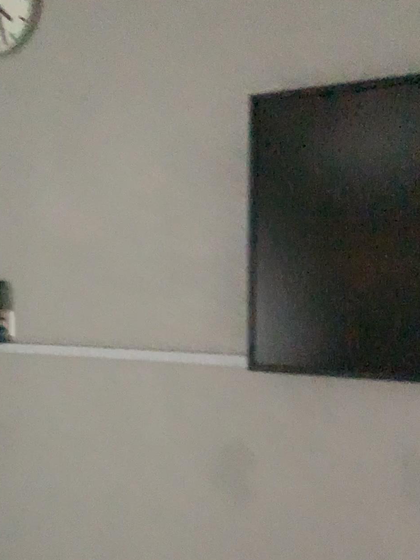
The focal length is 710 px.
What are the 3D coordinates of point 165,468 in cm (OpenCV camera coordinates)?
(-14, 58, 215)

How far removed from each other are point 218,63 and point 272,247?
561 millimetres

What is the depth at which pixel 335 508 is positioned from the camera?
75.1 inches

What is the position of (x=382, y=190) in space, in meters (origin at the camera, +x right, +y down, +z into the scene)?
(0.42, -0.22, 1.76)

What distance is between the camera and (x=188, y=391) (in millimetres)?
2115

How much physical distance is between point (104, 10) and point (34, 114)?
397mm

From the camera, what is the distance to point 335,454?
1.91m

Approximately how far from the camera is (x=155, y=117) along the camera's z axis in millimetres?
2143

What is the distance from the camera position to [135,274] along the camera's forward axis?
2189 millimetres

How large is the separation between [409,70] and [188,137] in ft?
2.08

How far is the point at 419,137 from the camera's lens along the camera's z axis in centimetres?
172

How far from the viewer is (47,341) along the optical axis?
7.70ft

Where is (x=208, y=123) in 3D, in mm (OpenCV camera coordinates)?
(-4, -443, 2064)

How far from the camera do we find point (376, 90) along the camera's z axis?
5.85 feet

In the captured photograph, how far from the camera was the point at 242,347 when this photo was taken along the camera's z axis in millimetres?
2014

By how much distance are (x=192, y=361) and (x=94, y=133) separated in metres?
0.77

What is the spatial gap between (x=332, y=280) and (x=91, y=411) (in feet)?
3.04

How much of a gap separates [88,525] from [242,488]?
0.59 m
